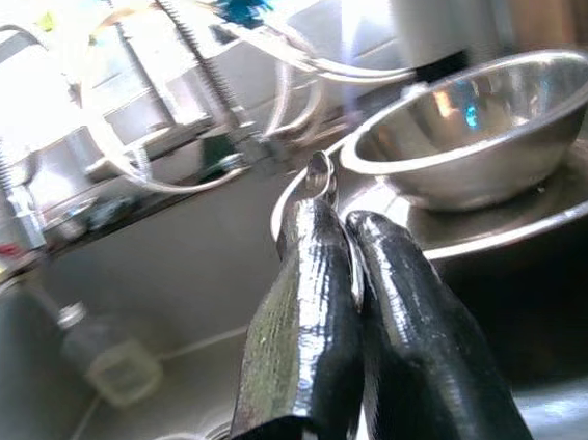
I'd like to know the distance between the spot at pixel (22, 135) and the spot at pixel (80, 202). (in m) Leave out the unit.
0.117
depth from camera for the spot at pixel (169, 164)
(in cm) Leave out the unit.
54.8
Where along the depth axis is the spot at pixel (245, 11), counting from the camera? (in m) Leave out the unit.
0.335
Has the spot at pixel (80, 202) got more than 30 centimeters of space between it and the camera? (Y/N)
Y
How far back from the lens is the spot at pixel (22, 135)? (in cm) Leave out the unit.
55.5
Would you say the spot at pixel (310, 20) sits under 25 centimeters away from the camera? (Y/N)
N
